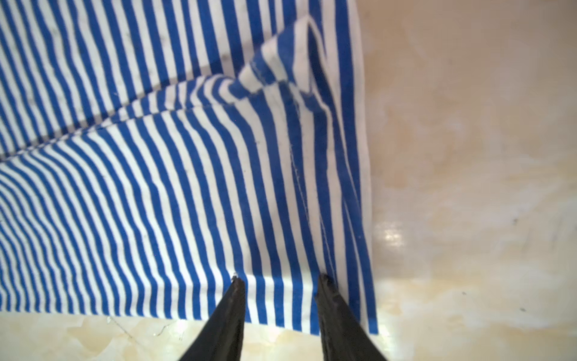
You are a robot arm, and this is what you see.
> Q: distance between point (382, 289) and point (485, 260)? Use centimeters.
about 4 centimeters
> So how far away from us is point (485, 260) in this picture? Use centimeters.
about 9 centimeters
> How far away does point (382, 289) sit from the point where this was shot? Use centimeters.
about 10 centimeters
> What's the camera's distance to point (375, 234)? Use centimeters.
about 9 centimeters
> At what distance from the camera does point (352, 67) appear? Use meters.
about 0.08 meters
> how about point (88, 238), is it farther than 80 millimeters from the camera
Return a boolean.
true
